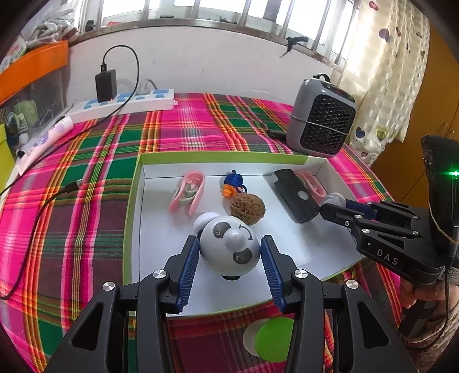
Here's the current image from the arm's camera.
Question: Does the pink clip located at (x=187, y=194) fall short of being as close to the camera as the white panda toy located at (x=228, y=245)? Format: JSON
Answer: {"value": "yes"}

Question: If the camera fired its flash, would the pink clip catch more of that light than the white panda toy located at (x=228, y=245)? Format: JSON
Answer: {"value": "no"}

